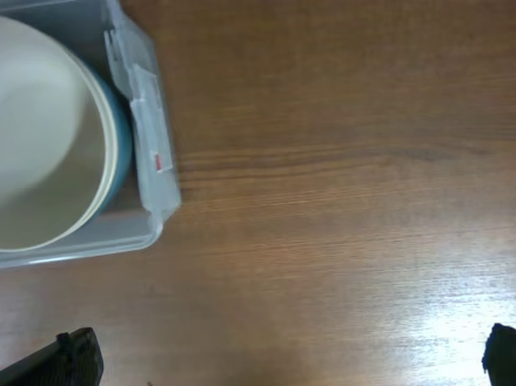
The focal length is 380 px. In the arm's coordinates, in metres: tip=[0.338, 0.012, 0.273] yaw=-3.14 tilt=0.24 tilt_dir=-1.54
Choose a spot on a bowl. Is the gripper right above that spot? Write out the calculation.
Bowl: pixel (22, 136)
Spot straight below the gripper: (288, 192)
Error right in the image ≈ -0.242 m
Error up in the image ≈ 0.052 m
Image right, in the arm's axes = (cos(yaw), sin(yaw)) = (cos(-3.14), sin(-3.14)) = (-1.000, -0.002)
Image up, in the arm's axes = (-sin(yaw), cos(yaw)) = (0.002, -1.000)
Move = error right × image right + error up × image up = -0.242 × (-1.000, -0.002) + 0.052 × (0.002, -1.000) = (0.242, -0.052) m
Goal = tip + move = (0.338, 0.012) + (0.242, -0.052) = (0.580, -0.040) m
Distance to move = √(0.242² + (-0.052)²) = 0.248 m
Lined up (within 0.02 m)? 0.248 ≥ 0.02, so no
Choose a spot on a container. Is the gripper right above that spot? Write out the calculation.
Container: pixel (88, 24)
Spot straight below the gripper: (288, 192)
Error right in the image ≈ -0.170 m
Error up in the image ≈ 0.146 m
Image right, in the arm's axes = (cos(yaw), sin(yaw)) = (cos(-3.14), sin(-3.14)) = (-1.000, -0.002)
Image up, in the arm's axes = (-sin(yaw), cos(yaw)) = (0.002, -1.000)
Move = error right × image right + error up × image up = -0.170 × (-1.000, -0.002) + 0.146 × (0.002, -1.000) = (0.170, -0.146) m
Goal = tip + move = (0.338, 0.012) + (0.170, -0.146) = (0.508, -0.134) m
Distance to move = √(0.170² + (-0.146)²) = 0.224 m
Lined up (within 0.02 m)? 0.224 ≥ 0.02, so no
